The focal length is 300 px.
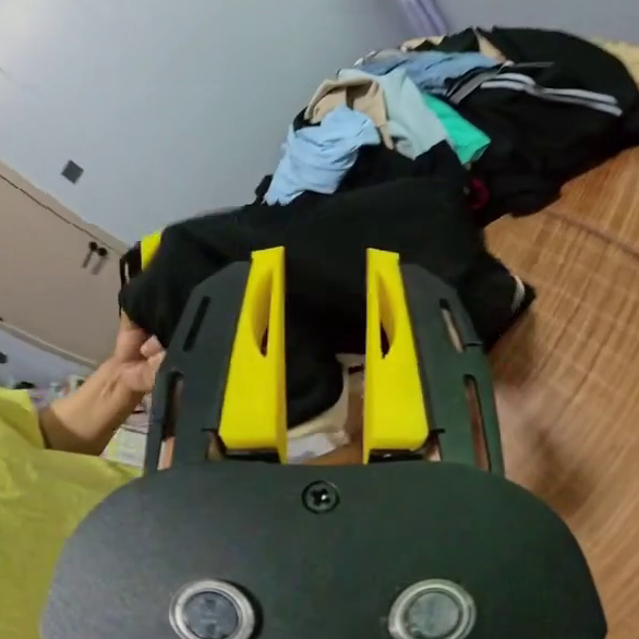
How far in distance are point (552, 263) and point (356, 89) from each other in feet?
2.847

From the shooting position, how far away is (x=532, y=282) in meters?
0.691

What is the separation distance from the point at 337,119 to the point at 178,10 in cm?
181.2

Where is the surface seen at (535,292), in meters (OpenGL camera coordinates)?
(0.571, 0.050, -0.680)

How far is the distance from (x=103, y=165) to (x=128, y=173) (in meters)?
0.206

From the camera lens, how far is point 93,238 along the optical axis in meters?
1.942

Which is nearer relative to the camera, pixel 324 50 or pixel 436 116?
pixel 436 116

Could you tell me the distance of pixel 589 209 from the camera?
612 mm

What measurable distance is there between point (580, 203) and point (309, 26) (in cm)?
236.8

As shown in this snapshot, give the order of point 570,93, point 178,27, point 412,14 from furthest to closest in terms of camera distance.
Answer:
1. point 412,14
2. point 178,27
3. point 570,93

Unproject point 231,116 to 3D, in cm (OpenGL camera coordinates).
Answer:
(-68.3, 149.7, -188.7)

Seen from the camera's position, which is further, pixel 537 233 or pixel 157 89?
pixel 157 89

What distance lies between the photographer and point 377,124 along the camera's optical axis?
789mm

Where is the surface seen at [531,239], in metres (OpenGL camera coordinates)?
(0.603, 0.205, -0.713)

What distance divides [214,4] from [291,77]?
0.846 metres

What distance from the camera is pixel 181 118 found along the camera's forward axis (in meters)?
1.737

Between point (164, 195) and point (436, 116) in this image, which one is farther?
point (164, 195)

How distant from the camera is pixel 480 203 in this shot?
0.763 metres

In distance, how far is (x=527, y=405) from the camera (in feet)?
2.040

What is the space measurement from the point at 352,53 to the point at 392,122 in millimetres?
1998

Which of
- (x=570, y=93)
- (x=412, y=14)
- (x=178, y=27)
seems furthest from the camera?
(x=412, y=14)

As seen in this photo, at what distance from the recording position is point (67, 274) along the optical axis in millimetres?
1973

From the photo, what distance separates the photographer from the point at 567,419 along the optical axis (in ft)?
1.819
